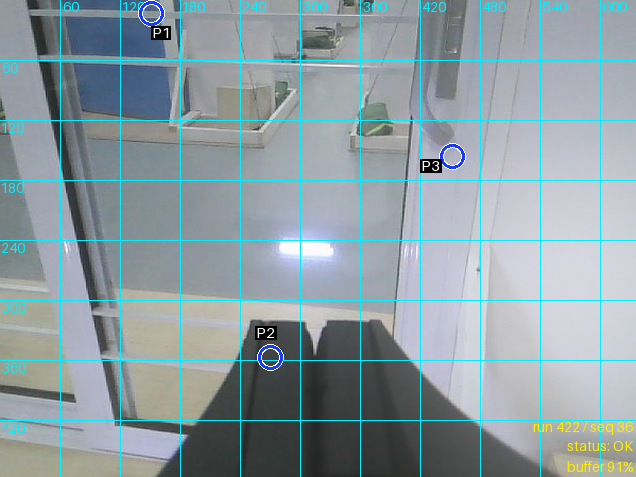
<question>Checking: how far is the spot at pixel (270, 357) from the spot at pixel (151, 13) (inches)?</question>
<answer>30.3</answer>
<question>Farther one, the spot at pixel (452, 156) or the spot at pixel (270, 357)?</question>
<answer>spot at pixel (452, 156)</answer>
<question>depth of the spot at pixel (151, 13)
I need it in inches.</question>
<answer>29.4</answer>
